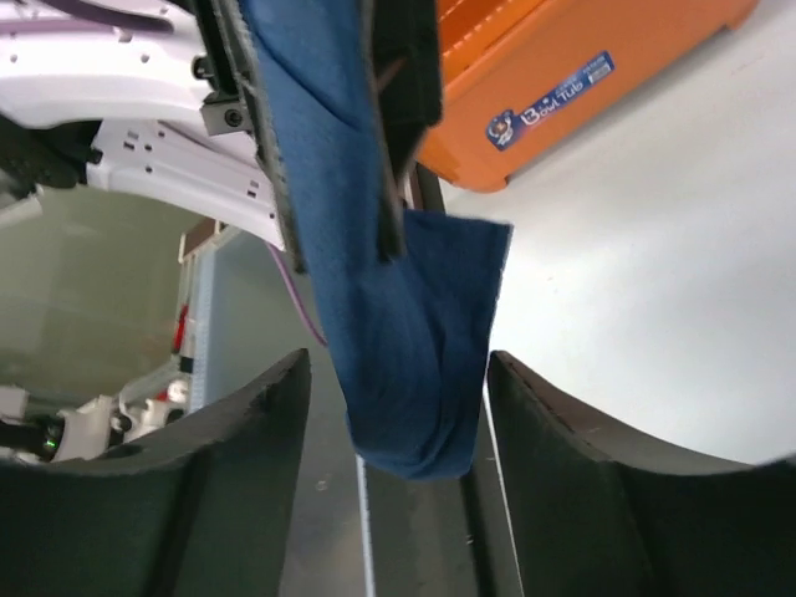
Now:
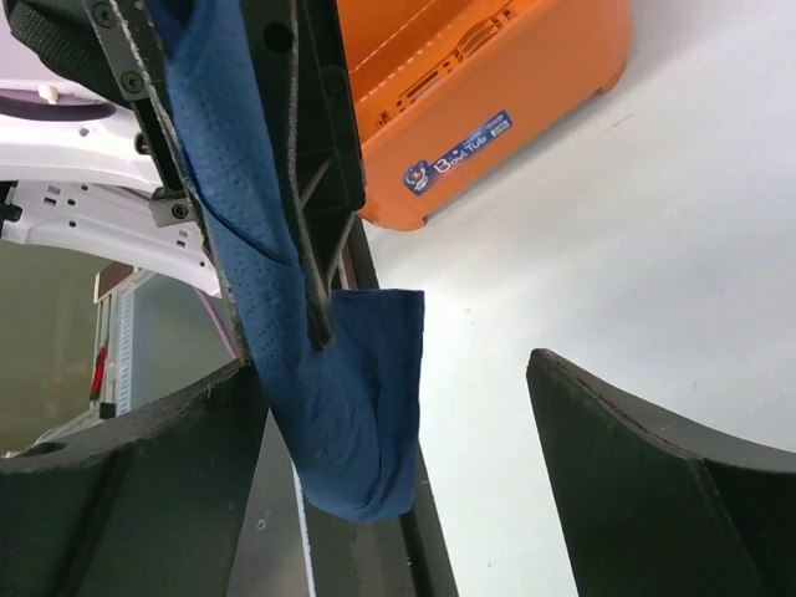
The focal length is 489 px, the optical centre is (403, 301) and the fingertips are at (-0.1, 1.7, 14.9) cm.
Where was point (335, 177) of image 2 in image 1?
[409, 81]
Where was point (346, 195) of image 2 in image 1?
[420, 107]
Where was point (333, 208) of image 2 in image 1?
[405, 121]
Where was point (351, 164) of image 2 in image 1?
[429, 68]
